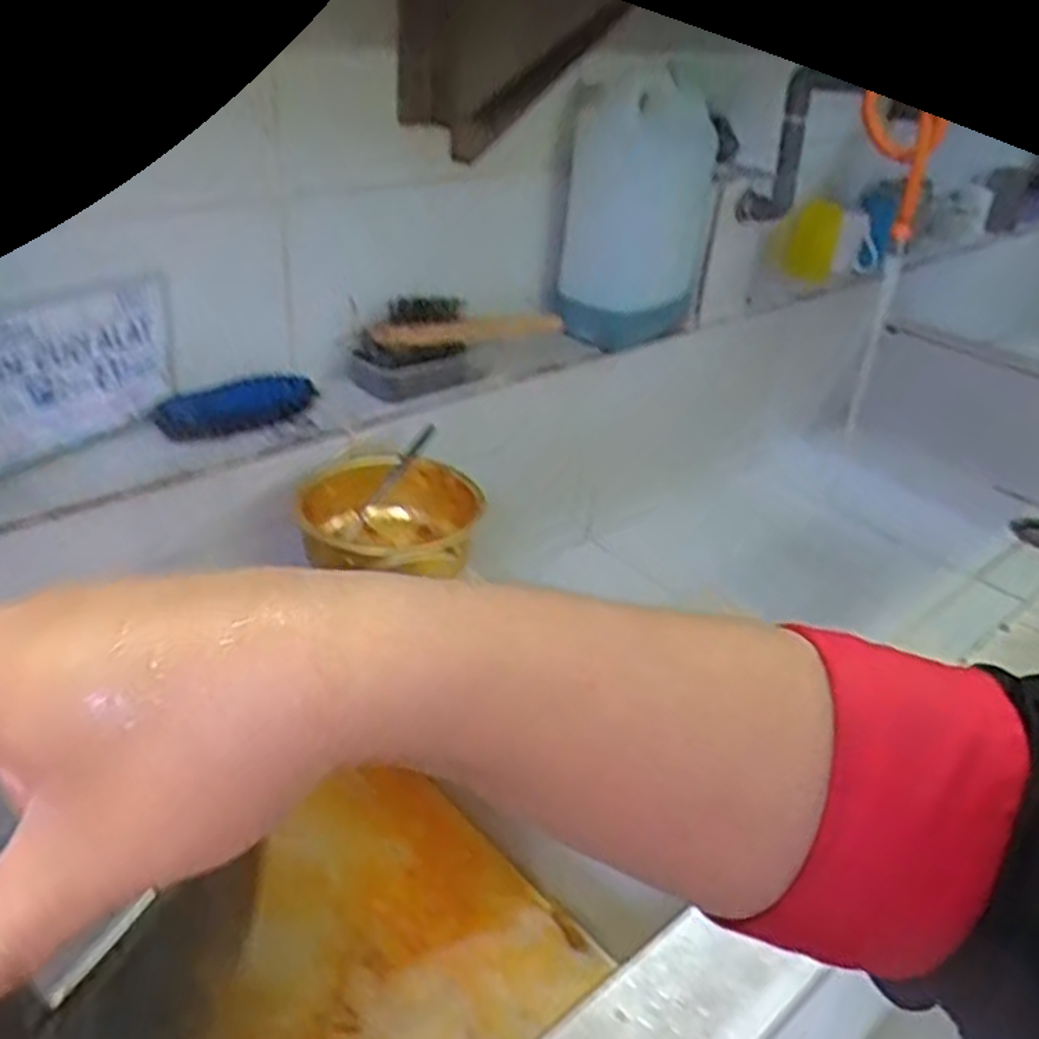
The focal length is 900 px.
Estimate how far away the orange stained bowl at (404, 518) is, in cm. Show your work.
Opposite edges: (296, 504), (480, 518)
Physical size parallel to the image plane: about 17.4 cm
Size in the image = sqrt((480 - 296)^2 + (518 - 504)^2) = 185 px
Distance = focal length * physical size / size in the image = 900 * 17.4 / 185 = 84.6 cm
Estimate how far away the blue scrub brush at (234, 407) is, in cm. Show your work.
Opposite edges: (154, 424), (316, 388)
Physical size parallel to the image plane: about 16.1 cm
Size in the image = sqrt((316 - 154)^2 + (424 - 388)^2) = 166 px
Distance = focal length * physical size / size in the image = 900 * 16.1 / 166 = 87.3 cm
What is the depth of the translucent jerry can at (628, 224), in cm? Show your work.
Opposite edges: (652, 63), (617, 351)
Physical size parallel to the image plane: about 33.2 cm
Size in the image = sqrt((652 - 617)^2 + (351 - 63)^2) = 290 px
Distance = focal length * physical size / size in the image = 900 * 33.2 / 290 = 103.0 cm
